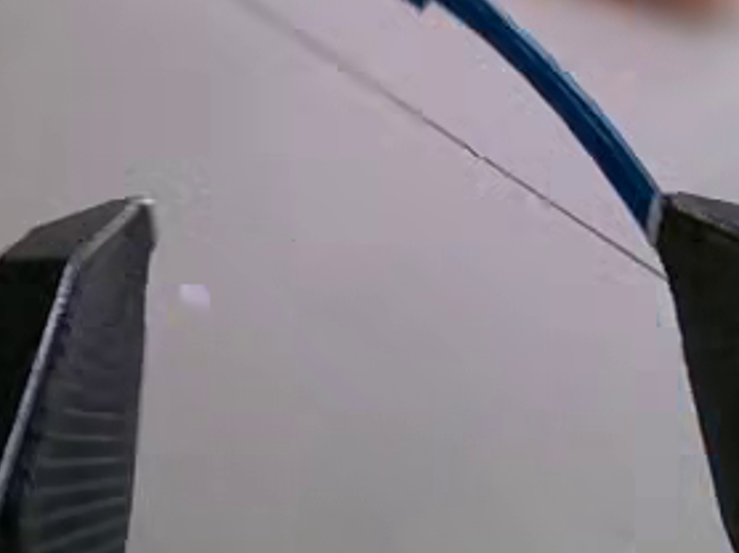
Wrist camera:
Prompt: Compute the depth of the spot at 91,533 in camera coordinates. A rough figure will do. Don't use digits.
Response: Three inches.

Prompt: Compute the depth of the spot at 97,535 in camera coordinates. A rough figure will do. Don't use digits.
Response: Three inches.

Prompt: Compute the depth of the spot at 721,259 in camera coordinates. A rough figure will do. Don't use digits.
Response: Four inches.

